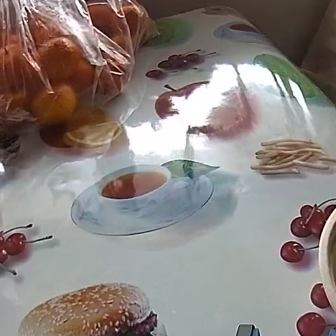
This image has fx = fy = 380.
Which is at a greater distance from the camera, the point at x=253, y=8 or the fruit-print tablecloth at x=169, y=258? the point at x=253, y=8
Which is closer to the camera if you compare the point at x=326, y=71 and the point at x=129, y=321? the point at x=129, y=321
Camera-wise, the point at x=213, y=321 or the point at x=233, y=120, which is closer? the point at x=213, y=321
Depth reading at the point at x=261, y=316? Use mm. 224mm
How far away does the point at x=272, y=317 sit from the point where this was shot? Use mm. 222mm
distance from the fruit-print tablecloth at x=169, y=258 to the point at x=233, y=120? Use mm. 161mm
